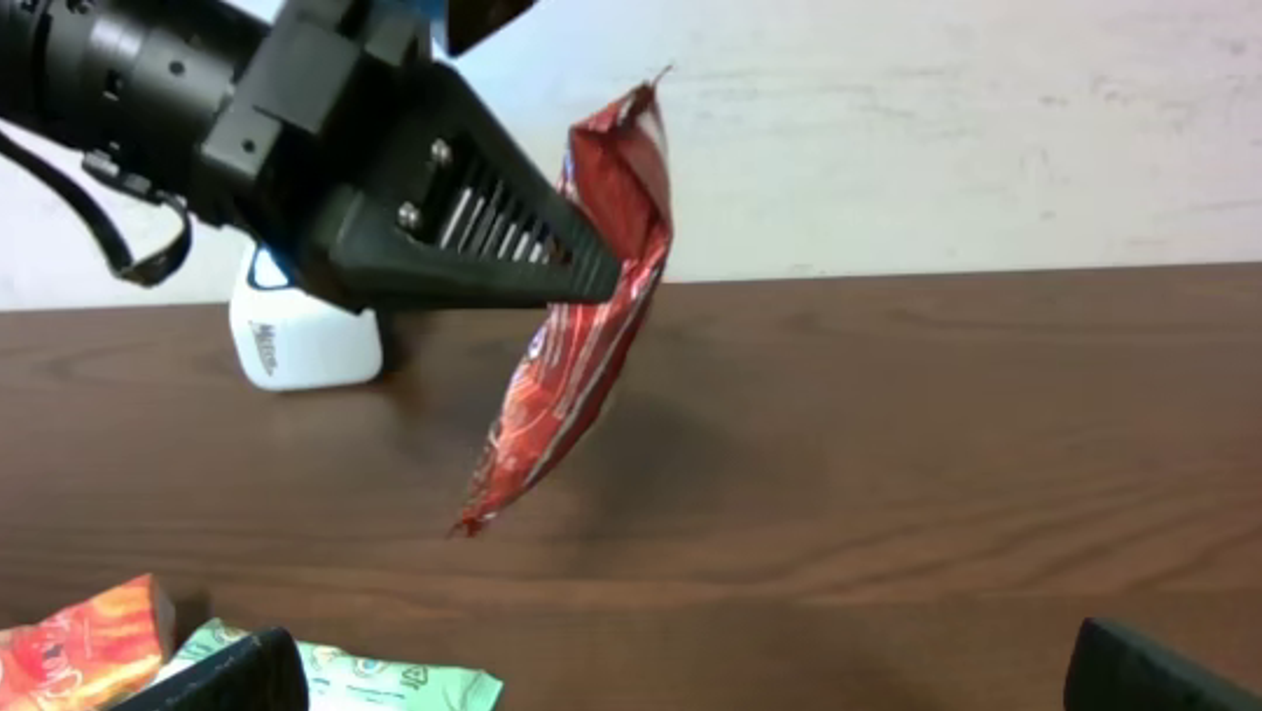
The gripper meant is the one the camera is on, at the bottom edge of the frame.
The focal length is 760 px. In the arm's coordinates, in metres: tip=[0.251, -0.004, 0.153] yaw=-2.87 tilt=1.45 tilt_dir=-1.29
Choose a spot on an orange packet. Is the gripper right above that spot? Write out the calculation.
Orange packet: at (31, 679)
Where the gripper would land: below the image
Gap right in the image ≈ -0.239 m
Gap up in the image ≈ 0.114 m
Image right, in the arm's axes = (cos(yaw), sin(yaw)) = (cos(-2.87), sin(-2.87)) = (-0.963, -0.268)
Image up, in the arm's axes = (-sin(yaw), cos(yaw)) = (0.268, -0.963)
Move = gap right * image right + gap up * image up = -0.239 * (-0.963, -0.268) + 0.114 * (0.268, -0.963) = (0.261, -0.046) m
Goal = tip + move = (0.251, -0.004) + (0.261, -0.046) = (0.512, -0.050) m
Length of the move = sqrt(0.261^2 + (-0.046)^2) = 0.265 m
Lined up (within 0.02 m)? 0.265 >= 0.02, so no
